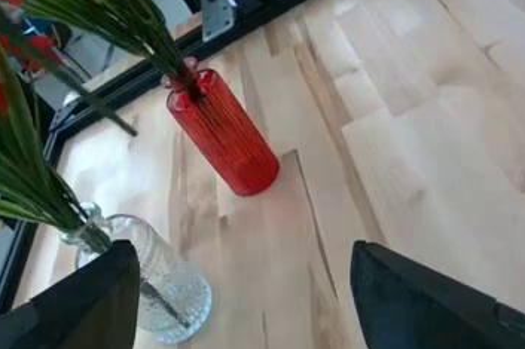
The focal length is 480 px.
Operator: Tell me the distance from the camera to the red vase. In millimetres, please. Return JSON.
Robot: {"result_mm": 405}
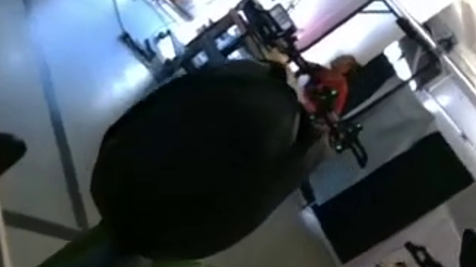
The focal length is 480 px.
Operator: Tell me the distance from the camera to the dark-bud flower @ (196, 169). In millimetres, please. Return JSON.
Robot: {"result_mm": 89}
